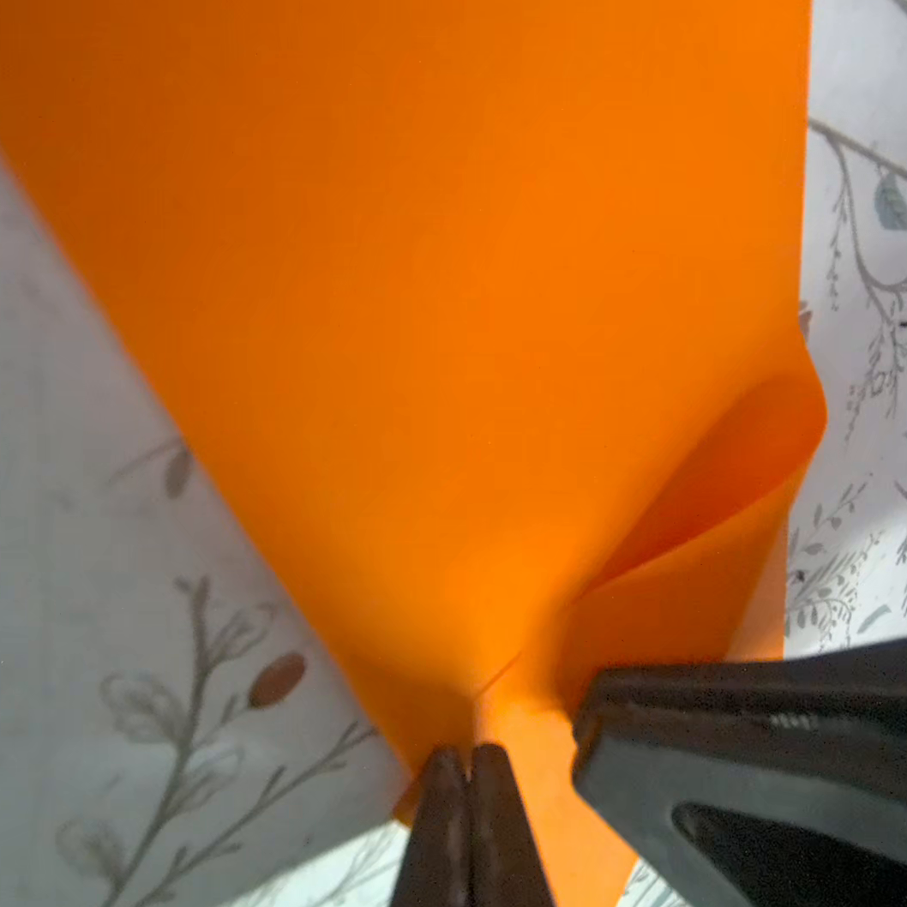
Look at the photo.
In the plane normal to the approach direction, the tool must move to align with the thin bright orange paper sheet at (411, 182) by 0.6 cm to the left and 8.4 cm up.
